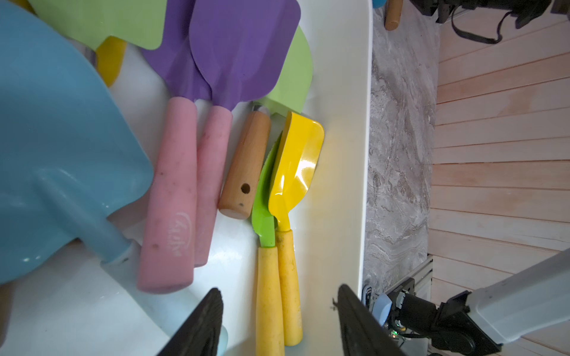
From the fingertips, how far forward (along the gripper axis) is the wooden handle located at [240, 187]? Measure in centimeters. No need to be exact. 6 centimetres.
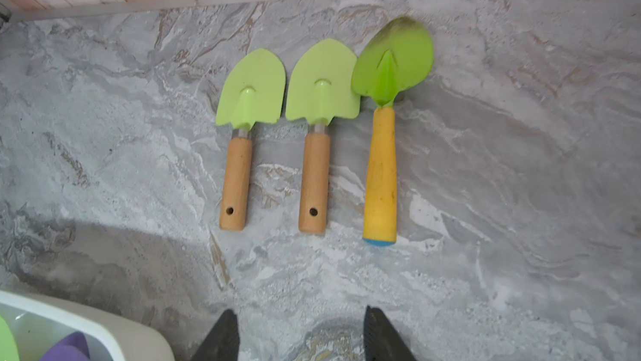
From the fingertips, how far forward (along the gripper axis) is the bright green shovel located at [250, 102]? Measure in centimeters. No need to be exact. 22 centimetres.
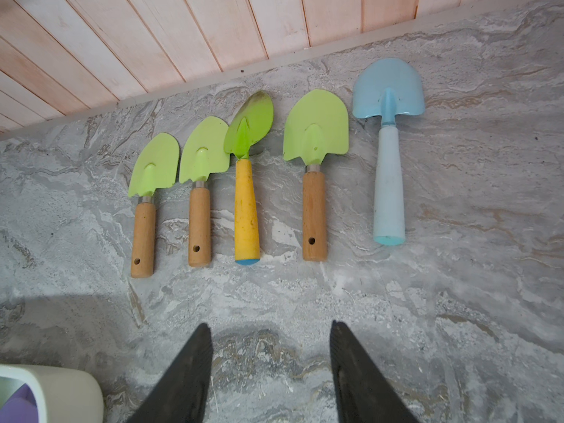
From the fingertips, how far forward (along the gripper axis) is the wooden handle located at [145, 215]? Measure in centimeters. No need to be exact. 19 centimetres.
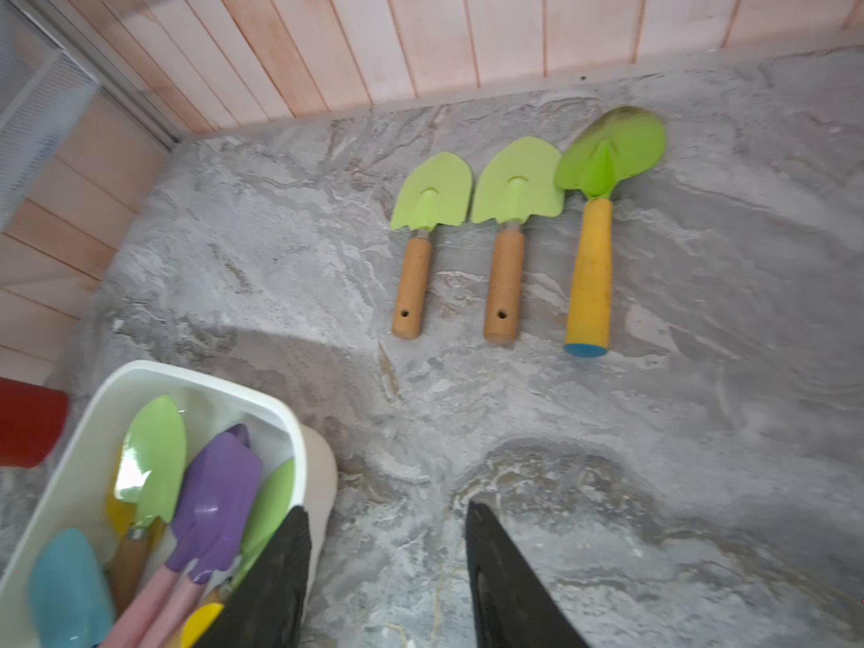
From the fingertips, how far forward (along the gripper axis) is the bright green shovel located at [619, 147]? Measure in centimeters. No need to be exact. 22 centimetres.
